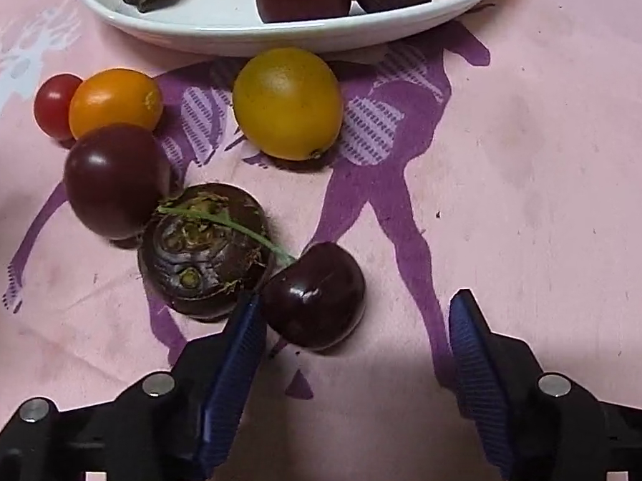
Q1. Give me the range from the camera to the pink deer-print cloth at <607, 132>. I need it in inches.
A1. I'd say 6.4 in.

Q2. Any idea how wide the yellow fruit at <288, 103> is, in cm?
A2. I'd say 3.8 cm.

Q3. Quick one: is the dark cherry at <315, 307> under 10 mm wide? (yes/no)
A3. No.

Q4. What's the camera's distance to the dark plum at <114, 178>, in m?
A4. Estimated at 0.119 m.

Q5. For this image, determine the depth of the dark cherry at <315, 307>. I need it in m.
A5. Around 0.106 m.

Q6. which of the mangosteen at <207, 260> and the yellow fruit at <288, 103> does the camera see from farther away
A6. The yellow fruit is farther.

